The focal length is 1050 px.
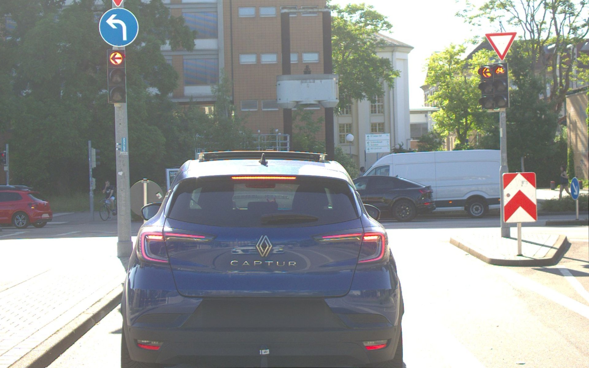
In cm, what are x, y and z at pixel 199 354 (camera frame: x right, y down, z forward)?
(-55, 102, 619)

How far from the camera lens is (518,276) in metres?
14.3

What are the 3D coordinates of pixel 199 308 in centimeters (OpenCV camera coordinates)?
(-55, 75, 618)

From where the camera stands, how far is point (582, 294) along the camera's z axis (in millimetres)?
12307

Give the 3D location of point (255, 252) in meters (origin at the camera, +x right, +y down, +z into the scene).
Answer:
(-0.22, 0.42, 6.19)

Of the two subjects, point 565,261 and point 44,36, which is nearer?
point 565,261

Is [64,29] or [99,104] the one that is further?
[99,104]

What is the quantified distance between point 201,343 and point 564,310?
597 centimetres

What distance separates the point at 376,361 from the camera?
20.3 feet

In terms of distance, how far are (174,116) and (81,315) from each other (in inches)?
2168

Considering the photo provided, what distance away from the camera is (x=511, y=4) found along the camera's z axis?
71807 millimetres

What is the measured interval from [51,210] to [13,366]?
105 ft

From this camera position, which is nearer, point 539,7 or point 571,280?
point 571,280

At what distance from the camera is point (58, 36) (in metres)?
52.1

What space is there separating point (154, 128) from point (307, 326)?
5094cm

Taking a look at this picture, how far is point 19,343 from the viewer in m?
8.33

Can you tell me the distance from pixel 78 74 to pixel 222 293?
167 ft

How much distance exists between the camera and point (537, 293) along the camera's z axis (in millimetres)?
12443

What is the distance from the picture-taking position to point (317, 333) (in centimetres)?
619

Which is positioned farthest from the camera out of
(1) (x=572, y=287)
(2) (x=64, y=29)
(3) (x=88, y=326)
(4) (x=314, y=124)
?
(4) (x=314, y=124)

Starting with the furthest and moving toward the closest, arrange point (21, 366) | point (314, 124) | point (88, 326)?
point (314, 124), point (88, 326), point (21, 366)

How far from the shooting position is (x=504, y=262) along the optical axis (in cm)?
1567

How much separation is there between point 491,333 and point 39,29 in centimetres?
4848
